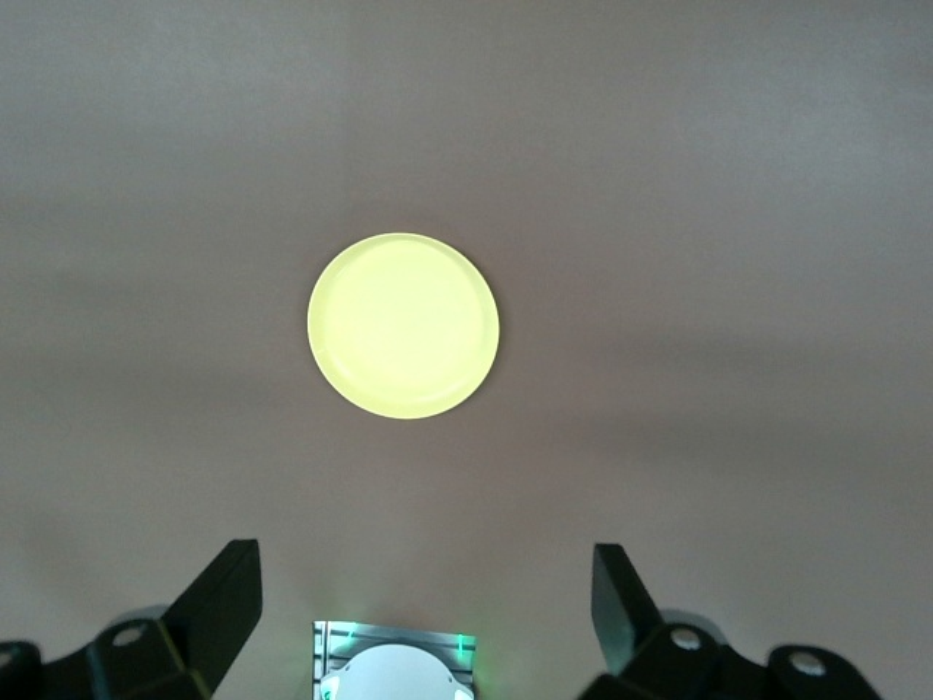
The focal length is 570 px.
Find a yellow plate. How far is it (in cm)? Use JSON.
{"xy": [403, 320], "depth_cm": 55.7}
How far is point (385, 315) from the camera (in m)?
0.556
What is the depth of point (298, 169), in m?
0.524
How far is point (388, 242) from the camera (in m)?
0.535
